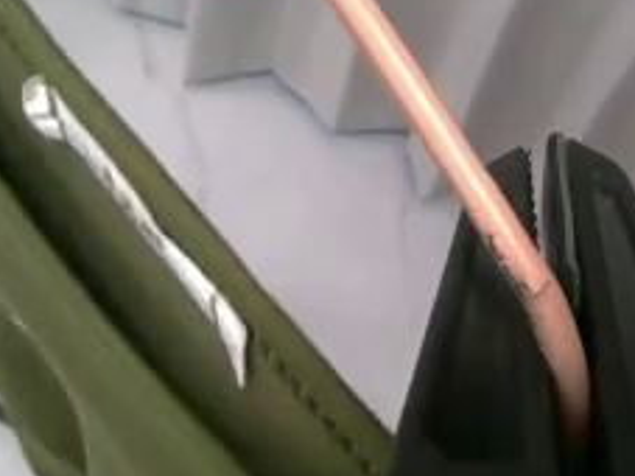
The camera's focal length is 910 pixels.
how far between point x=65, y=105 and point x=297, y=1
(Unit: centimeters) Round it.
130 cm
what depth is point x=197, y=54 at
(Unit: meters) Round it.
1.47 m
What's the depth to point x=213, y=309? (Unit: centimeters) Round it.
13 cm
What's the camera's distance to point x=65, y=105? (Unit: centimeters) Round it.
15 cm
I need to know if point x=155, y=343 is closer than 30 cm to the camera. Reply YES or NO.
YES
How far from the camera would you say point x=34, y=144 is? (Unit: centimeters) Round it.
16 cm
